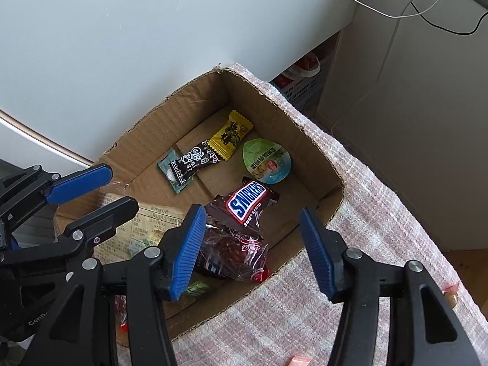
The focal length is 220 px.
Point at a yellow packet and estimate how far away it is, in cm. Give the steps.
Location: (228, 137)
Opposite edges: (216, 153), (244, 117)
Span in the image = √((244 - 216)² + (153 - 117)²) = 46 px
True span ≈ 4.8 cm
Depth = focal length × true span / span in the image = 220 × 4.8 / 46 = 23.0 cm
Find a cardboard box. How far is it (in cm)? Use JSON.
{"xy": [196, 110], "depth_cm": 22.9}
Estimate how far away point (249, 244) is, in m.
0.15
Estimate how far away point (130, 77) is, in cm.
19.5
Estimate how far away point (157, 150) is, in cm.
23.1
